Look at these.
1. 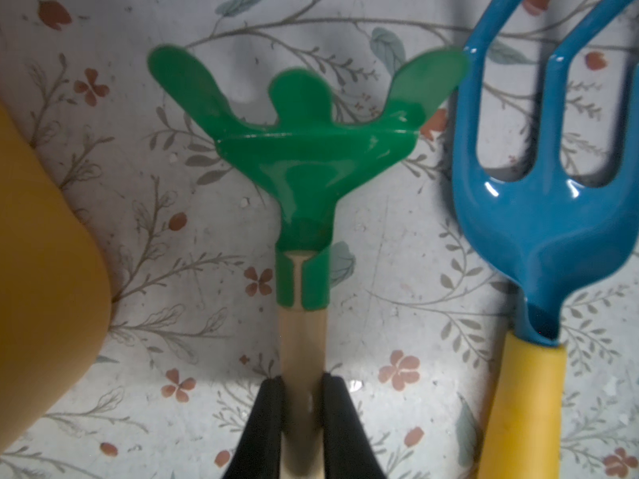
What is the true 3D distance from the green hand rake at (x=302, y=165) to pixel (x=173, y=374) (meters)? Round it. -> It comes to 0.10 m.
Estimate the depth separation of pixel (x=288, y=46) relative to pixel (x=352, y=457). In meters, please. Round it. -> Approximately 0.03 m.
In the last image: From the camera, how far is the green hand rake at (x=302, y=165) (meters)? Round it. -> About 0.09 m.
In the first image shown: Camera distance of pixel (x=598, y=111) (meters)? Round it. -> Maybe 0.11 m.
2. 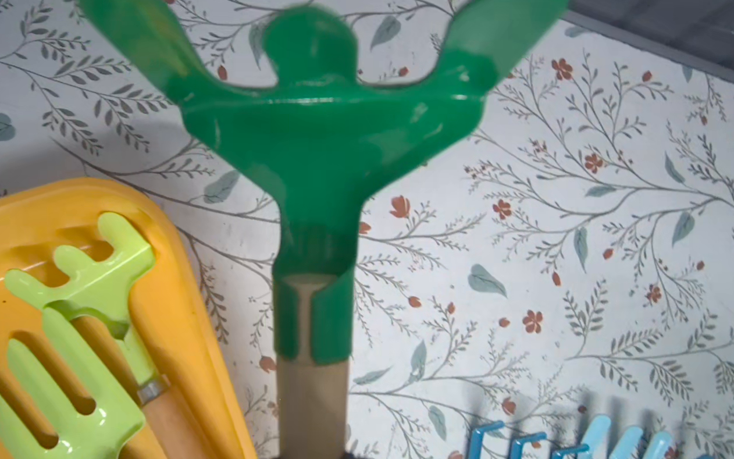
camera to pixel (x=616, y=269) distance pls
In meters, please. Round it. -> I'd say 0.34 m.
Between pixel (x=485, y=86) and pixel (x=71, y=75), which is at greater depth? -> Pixel (x=71, y=75) is farther.
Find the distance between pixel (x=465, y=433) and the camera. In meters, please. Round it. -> Close to 0.28 m.
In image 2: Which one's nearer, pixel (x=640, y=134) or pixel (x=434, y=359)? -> That's pixel (x=434, y=359).
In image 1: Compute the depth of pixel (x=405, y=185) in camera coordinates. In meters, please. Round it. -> Close to 0.11 m.
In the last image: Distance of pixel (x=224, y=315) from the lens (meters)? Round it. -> Maybe 0.25 m.
